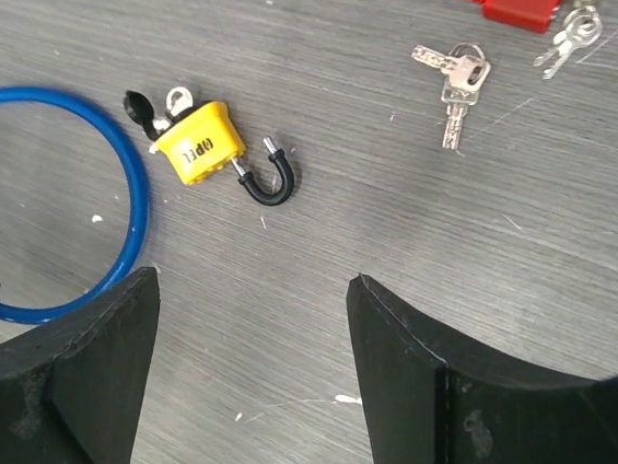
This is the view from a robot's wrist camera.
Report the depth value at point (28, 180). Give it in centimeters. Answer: The depth is 37.4 cm.
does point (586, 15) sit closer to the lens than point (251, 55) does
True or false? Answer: true
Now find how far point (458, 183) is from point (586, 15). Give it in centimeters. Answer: It comes to 9.7 cm.
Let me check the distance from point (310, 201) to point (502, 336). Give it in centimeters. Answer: 13.4 cm
